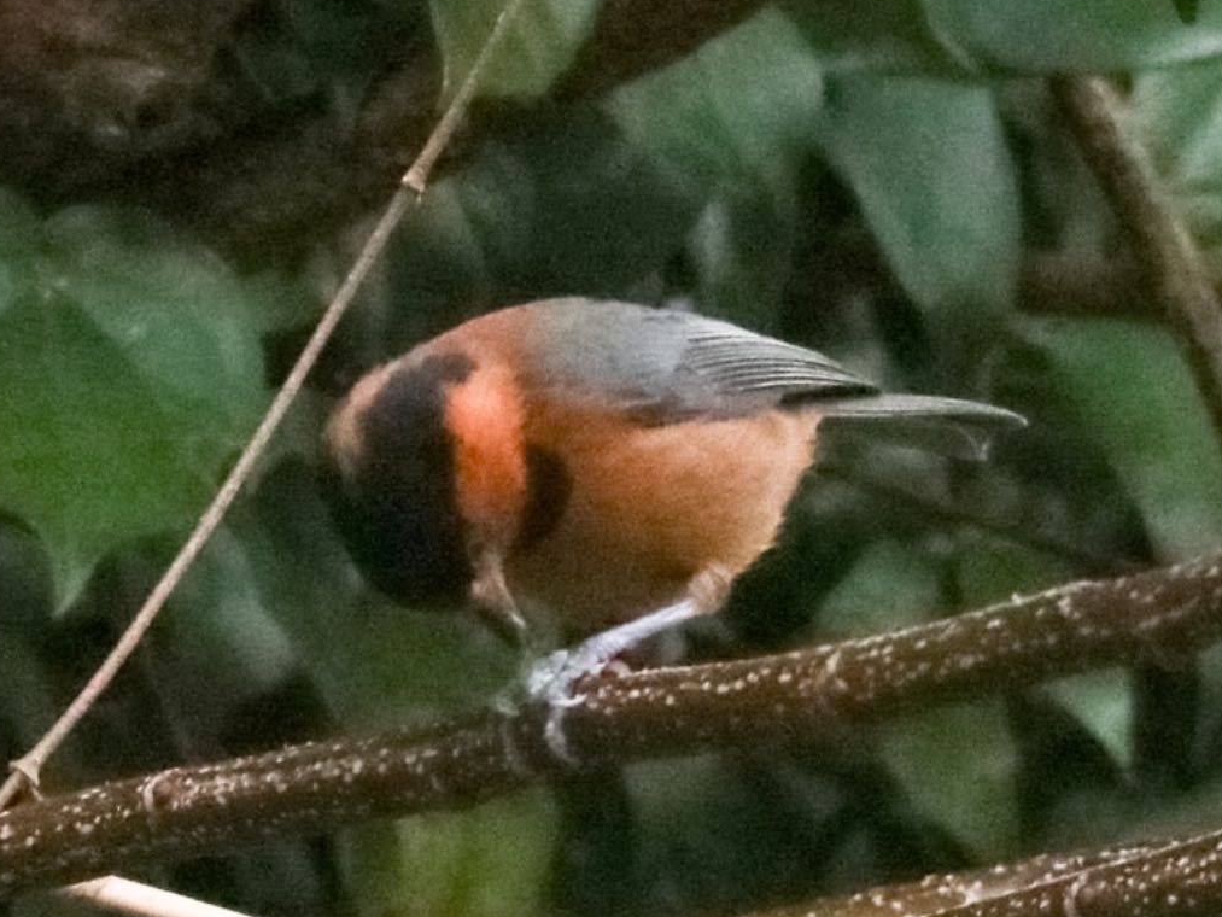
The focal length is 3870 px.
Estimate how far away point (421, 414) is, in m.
0.65
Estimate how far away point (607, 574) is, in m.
0.70
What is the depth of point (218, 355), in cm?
65.5
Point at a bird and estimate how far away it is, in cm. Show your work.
Pixel: (595, 466)
Opposite edges: (333, 510), (1019, 416)
Size in pixels = sqrt((1019 - 333)^2 + (510 - 416)^2) = 692 px
True size ≈ 12.6 cm
Depth = focal length * true size / size in pixels = 3870 * 12.6 / 692 = 70.5 cm
